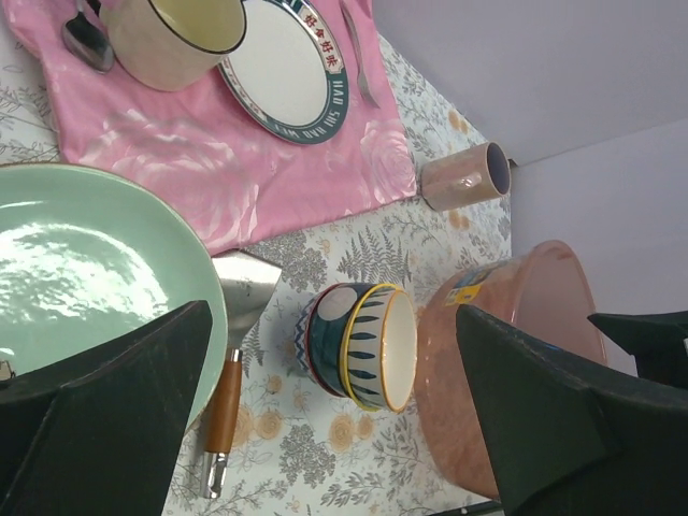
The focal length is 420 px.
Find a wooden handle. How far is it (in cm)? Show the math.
Position in the image: (226, 400)
Edge pixels: (218, 452), (232, 361)
Span in pixels = sqrt((232 - 218)**2 + (452 - 361)**2) = 92 px
Actual span ~ 7.5 cm
Distance from the camera = focal length * actual span / span in pixels = 420 * 7.5 / 92 = 34.2 cm
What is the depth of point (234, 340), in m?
0.397
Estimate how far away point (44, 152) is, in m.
0.312
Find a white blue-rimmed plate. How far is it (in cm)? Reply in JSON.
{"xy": [285, 74], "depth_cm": 48.9}
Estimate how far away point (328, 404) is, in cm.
48.0
